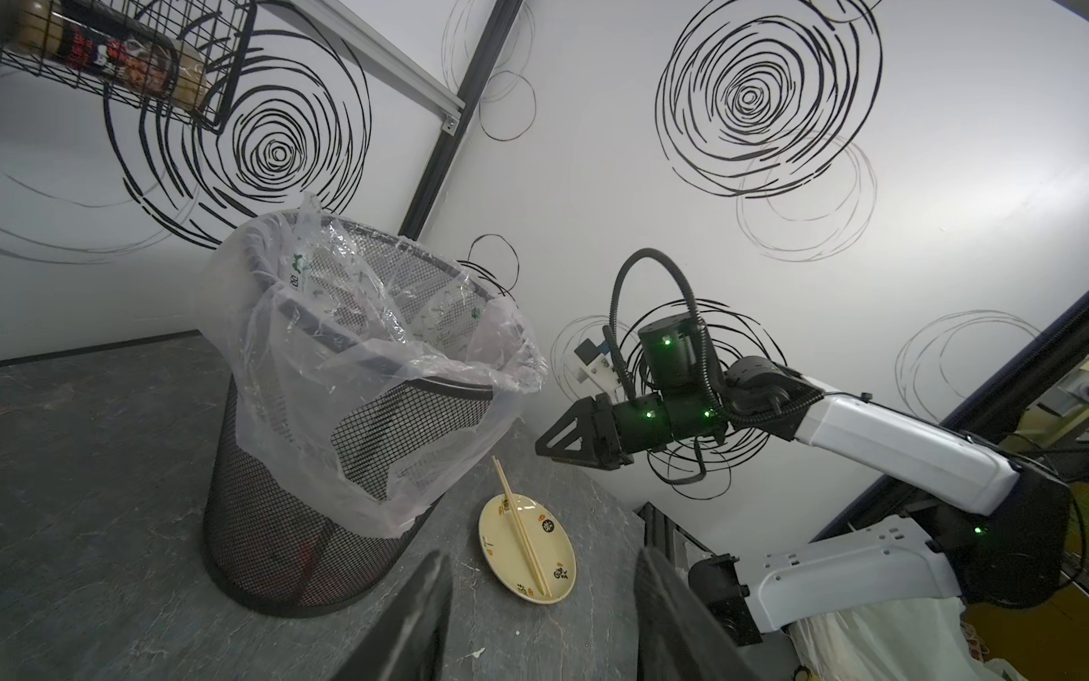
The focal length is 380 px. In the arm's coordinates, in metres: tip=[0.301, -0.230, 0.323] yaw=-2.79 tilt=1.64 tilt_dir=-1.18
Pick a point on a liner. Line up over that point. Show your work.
Liner: at (284, 378)
Spot straight below the gripper: below the image
Error right in the image ≈ -0.113 m
Error up in the image ≈ 0.113 m
Image right, in the arm's axes = (cos(yaw), sin(yaw)) = (cos(-2.79), sin(-2.79)) = (-0.939, -0.344)
Image up, in the arm's axes = (-sin(yaw), cos(yaw)) = (0.344, -0.939)
Move = error right × image right + error up × image up = -0.113 × (-0.939, -0.344) + 0.113 × (0.344, -0.939) = (0.145, -0.067) m
Goal = tip + move = (0.301, -0.230) + (0.145, -0.067) = (0.446, -0.297) m
Length of the move = √(0.145² + (-0.067)²) = 0.160 m
Lined up before moving (within 0.02 m)? 0.160 ≥ 0.02, so no
